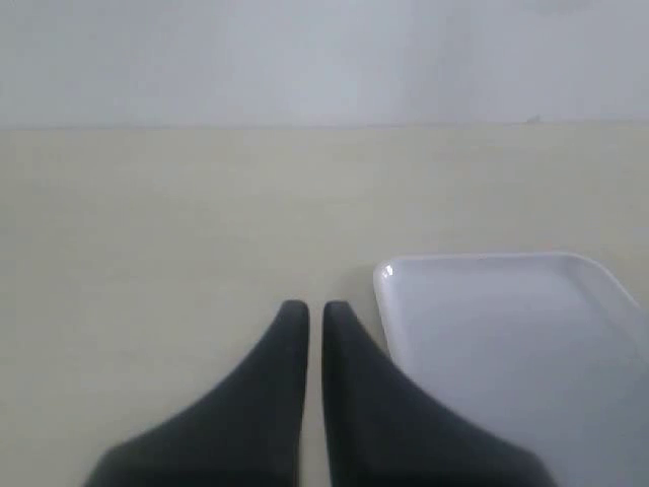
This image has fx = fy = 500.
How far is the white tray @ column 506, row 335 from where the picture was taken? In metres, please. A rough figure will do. Approximately 0.35 m
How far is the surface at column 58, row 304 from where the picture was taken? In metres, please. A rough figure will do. Approximately 0.37 m
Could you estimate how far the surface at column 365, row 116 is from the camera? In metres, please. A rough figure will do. Approximately 0.63 m
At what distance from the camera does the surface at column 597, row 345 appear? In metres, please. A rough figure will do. Approximately 0.34 m
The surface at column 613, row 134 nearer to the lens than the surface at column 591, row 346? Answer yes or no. No
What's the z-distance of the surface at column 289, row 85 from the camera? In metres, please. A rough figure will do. Approximately 0.60 m
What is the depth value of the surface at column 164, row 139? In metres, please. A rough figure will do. Approximately 0.60 m
